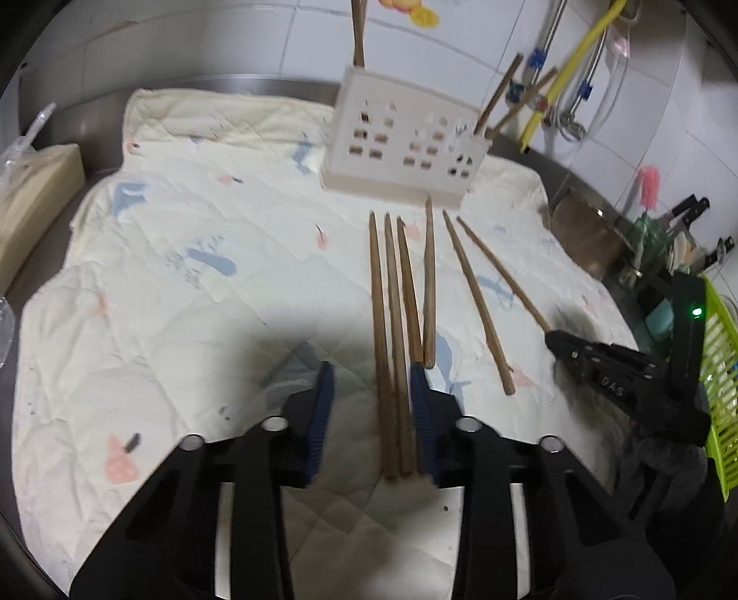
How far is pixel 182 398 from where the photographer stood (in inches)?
4.77

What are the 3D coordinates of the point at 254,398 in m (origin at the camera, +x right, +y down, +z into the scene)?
(-0.063, 0.053, 0.136)

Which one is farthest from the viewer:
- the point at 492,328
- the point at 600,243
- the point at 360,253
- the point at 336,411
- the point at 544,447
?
the point at 600,243

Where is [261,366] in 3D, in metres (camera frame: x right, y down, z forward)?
(-0.063, 0.039, 0.150)

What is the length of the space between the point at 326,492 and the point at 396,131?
1.015ft

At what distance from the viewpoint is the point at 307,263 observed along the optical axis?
0.216 m

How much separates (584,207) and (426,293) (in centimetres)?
34.9

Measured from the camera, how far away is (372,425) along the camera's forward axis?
0.145m

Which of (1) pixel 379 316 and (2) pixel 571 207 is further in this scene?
(2) pixel 571 207

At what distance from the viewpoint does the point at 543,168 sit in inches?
19.15

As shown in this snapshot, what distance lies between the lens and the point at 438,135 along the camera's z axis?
27.0 centimetres

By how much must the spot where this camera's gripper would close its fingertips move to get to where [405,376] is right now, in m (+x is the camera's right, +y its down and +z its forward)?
(0.021, 0.014, 0.040)

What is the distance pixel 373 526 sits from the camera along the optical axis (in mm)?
106

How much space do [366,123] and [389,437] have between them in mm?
275

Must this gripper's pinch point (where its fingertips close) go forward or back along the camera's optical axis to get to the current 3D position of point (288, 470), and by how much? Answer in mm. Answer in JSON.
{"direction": "back", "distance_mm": 69}

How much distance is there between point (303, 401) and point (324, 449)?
0.058 meters

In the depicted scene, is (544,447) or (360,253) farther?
(360,253)

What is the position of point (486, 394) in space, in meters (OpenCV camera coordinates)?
(0.079, 0.066, 0.176)

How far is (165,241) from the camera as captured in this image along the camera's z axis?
0.185 meters

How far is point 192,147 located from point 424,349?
356 mm

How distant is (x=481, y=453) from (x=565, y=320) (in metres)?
0.277

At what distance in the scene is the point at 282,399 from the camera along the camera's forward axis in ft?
0.460

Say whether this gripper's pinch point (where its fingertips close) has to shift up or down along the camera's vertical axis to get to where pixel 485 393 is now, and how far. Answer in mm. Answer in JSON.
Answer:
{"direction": "down", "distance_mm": 30}

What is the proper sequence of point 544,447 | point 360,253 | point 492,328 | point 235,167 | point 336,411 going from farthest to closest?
point 235,167 > point 360,253 > point 492,328 > point 336,411 > point 544,447

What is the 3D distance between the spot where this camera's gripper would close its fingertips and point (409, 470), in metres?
0.060

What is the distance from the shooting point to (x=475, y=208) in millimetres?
390
